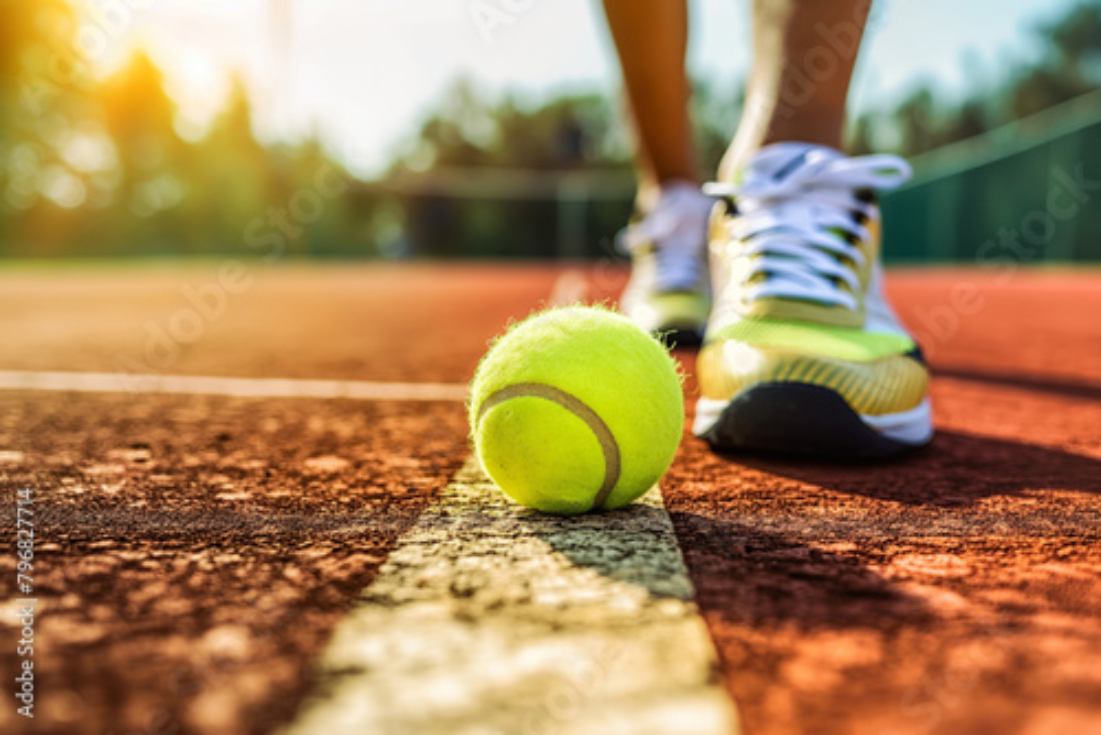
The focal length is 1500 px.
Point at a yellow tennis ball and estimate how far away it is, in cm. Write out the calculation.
Location: (575, 410)
Opposite edges: (472, 430), (681, 395)
Span in the image = √((681 − 472)² + (430 − 395)²) = 212 px
Actual span ≈ 7.5 cm
Depth = focal length × actual span ÷ span in the image = 1500 × 7.5 ÷ 212 = 53.1 cm
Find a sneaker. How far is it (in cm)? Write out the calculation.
Location: (807, 313)
Opposite edges: (793, 144), (820, 454)
Span in the image = √((820 − 793)² + (454 − 144)²) = 311 px
Actual span ≈ 13.0 cm
Depth = focal length × actual span ÷ span in the image = 1500 × 13.0 ÷ 311 = 62.7 cm
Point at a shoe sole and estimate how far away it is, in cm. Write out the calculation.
Location: (809, 423)
Opposite edges: (699, 417), (930, 432)
Span in the image = √((930 − 699)² + (432 − 417)²) = 231 px
Actual span ≈ 9.1 cm
Depth = focal length × actual span ÷ span in the image = 1500 × 9.1 ÷ 231 = 59.1 cm
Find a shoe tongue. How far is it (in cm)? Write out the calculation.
Location: (782, 163)
Opposite edges: (740, 177), (840, 152)
Span in the image = √((840 − 740)² + (177 − 152)²) = 103 px
Actual span ≈ 4.5 cm
Depth = focal length × actual span ÷ span in the image = 1500 × 4.5 ÷ 103 = 65.5 cm
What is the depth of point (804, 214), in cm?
64.7
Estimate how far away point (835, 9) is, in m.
0.668
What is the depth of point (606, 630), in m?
0.423
